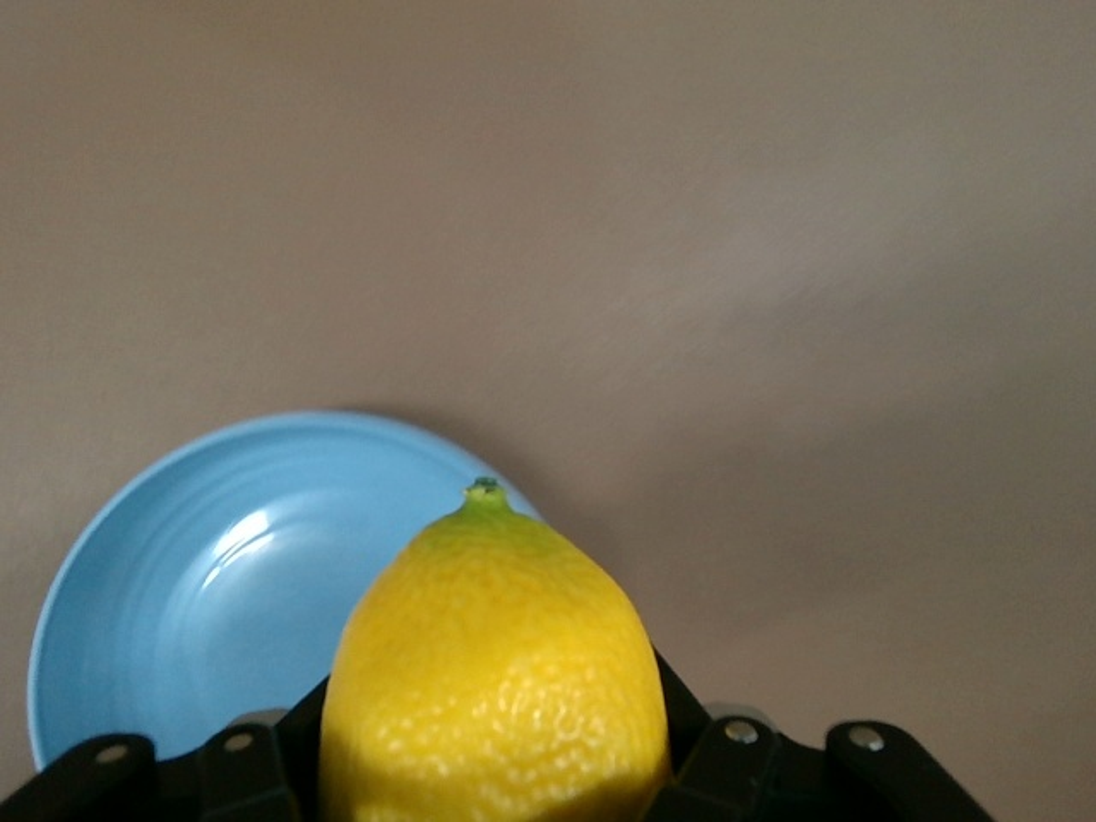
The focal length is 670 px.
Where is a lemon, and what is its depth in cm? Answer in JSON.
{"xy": [497, 692], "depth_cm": 9.5}
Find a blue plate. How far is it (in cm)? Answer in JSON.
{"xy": [199, 603], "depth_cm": 24.4}
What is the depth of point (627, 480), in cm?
26.2
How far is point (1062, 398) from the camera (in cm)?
27.4
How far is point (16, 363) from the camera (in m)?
0.245
